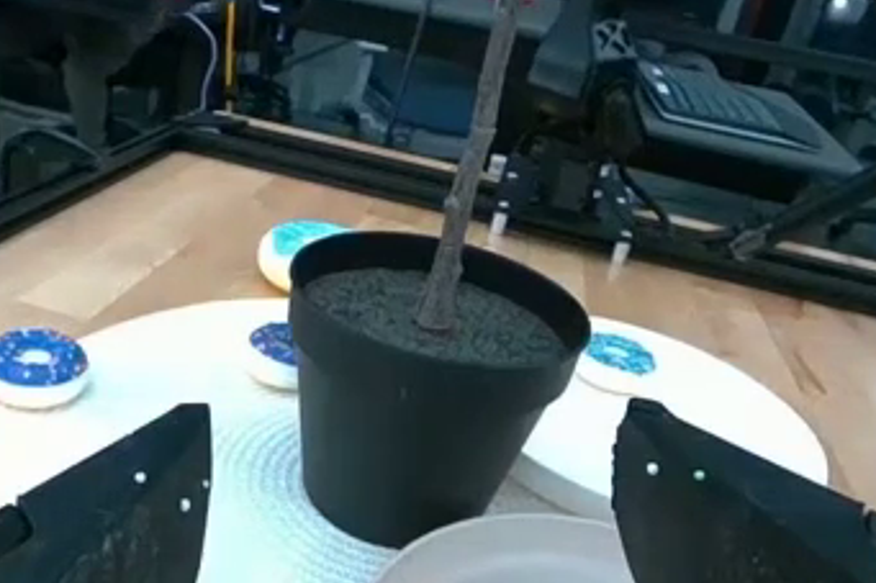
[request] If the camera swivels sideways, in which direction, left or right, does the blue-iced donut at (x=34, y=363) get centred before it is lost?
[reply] left
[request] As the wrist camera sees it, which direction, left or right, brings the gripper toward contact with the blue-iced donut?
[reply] left
